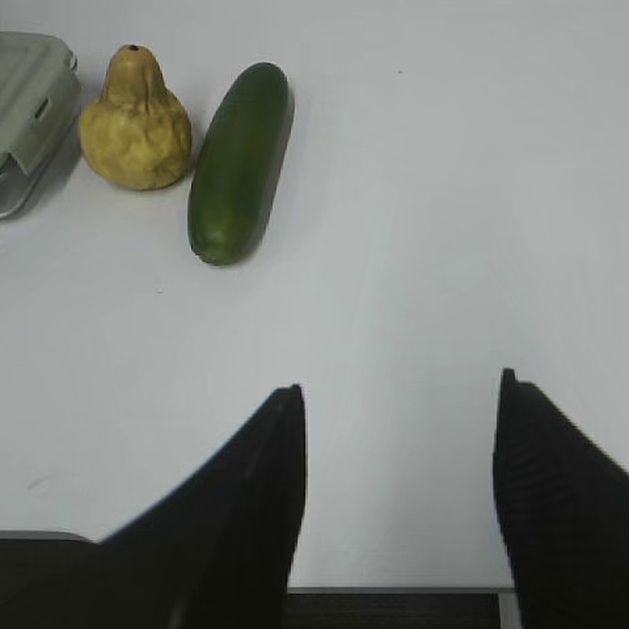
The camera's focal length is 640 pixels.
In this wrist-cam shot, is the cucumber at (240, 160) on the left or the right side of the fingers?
left
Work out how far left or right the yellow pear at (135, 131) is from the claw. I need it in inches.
left by 6.3
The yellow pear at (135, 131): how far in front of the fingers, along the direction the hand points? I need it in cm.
31.2
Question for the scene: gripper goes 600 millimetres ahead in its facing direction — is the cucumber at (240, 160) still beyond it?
no
